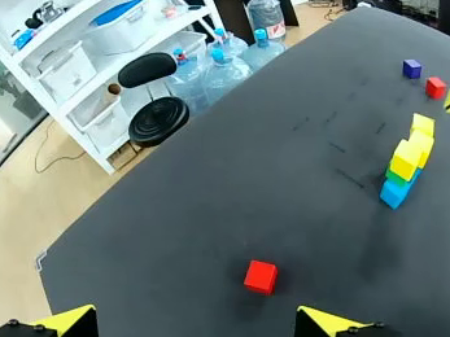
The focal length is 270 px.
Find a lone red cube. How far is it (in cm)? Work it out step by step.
Location: (260, 275)
Opposite edges: (245, 273), (277, 281)
Size in the image = √((277 - 245)² + (281 - 273)²) = 33 px
Physical size ≈ 3.8 cm
Depth = focal length · physical size / size in the image = 270 · 3.8 / 33 = 31.1 cm
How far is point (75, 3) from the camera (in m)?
1.218
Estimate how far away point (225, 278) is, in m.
0.346
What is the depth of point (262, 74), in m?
0.524
